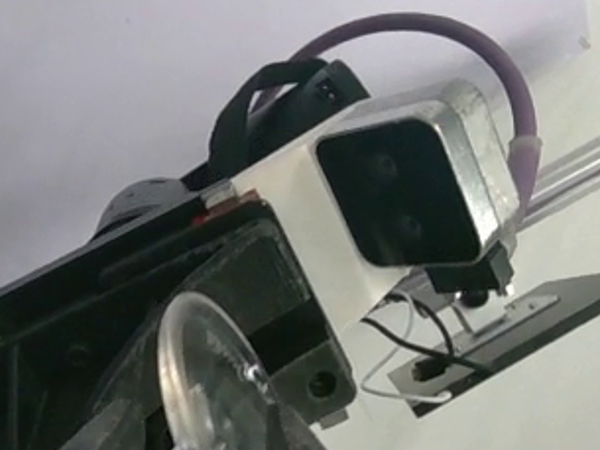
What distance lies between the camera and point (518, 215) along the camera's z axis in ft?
0.710

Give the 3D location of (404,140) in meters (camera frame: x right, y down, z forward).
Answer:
(0.025, -0.020, 0.194)

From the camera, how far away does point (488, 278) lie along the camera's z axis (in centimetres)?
21.3

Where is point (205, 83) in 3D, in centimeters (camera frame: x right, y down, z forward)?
(-7.8, -11.4, 64.4)

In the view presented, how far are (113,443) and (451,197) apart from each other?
111 mm

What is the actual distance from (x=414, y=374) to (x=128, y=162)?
0.290 m

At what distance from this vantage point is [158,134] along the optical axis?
0.646 meters

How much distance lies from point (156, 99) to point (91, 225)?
12.2 cm

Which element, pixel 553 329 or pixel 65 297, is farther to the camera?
pixel 553 329

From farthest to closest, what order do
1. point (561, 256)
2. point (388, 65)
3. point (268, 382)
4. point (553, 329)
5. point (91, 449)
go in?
1. point (561, 256)
2. point (388, 65)
3. point (553, 329)
4. point (268, 382)
5. point (91, 449)

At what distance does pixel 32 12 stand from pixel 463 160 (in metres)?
0.456

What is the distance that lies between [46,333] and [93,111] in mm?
446

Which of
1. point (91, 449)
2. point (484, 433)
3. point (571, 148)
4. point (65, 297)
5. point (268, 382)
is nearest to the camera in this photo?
point (91, 449)

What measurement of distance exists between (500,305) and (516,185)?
0.520 metres

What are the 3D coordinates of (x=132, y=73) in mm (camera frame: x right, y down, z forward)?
(-132, -118, 614)

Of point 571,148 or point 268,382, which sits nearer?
point 268,382

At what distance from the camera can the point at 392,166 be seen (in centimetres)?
20.1

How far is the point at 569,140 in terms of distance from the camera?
88.1cm

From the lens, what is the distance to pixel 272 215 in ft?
0.654

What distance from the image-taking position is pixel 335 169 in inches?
8.40

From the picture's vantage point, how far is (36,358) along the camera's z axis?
19.5cm

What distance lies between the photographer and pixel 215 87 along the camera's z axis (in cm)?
65.0

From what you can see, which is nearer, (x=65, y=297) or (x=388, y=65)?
(x=65, y=297)
